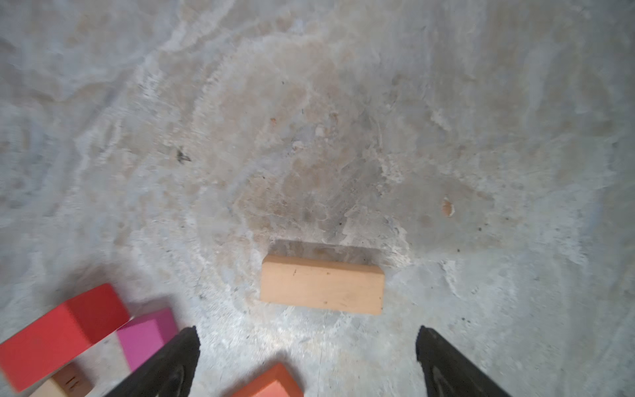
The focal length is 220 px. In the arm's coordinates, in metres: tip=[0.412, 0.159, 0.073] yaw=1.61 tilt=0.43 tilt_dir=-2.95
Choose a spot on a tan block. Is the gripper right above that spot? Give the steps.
Tan block: at (320, 284)
Where the gripper would land: (309, 297)
Gap right in the image ~ 0.007 m
Gap up in the image ~ 0.008 m
Image right, in the arm's axes = (cos(yaw), sin(yaw)) = (cos(1.61), sin(1.61)) = (-0.039, 0.999)
Image up, in the arm's axes = (-sin(yaw), cos(yaw)) = (-0.999, -0.039)
Move = gap right * image right + gap up * image up = 0.007 * (-0.039, 0.999) + 0.008 * (-0.999, -0.039) = (-0.008, 0.007) m
Goal = tip + move = (0.412, 0.159) + (-0.008, 0.007) = (0.404, 0.166) m
Distance to move = sqrt((-0.008)**2 + 0.007**2) = 0.011 m
Lined up (within 0.02 m)? 0.011 < 0.02, so yes
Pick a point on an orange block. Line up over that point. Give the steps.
Orange block: at (274, 383)
Where the gripper would land: (309, 297)
Gap right in the image ~ -0.022 m
Gap up in the image ~ -0.053 m
Image right, in the arm's axes = (cos(yaw), sin(yaw)) = (cos(1.61), sin(1.61)) = (-0.039, 0.999)
Image up, in the arm's axes = (-sin(yaw), cos(yaw)) = (-0.999, -0.039)
Move = gap right * image right + gap up * image up = -0.022 * (-0.039, 0.999) + (-0.053) * (-0.999, -0.039) = (0.054, -0.020) m
Goal = tip + move = (0.412, 0.159) + (0.054, -0.020) = (0.466, 0.139) m
Distance to move = sqrt(0.054**2 + (-0.020)**2) = 0.058 m
Lined up before the move (within 0.02 m)? 0.058 >= 0.02, so no
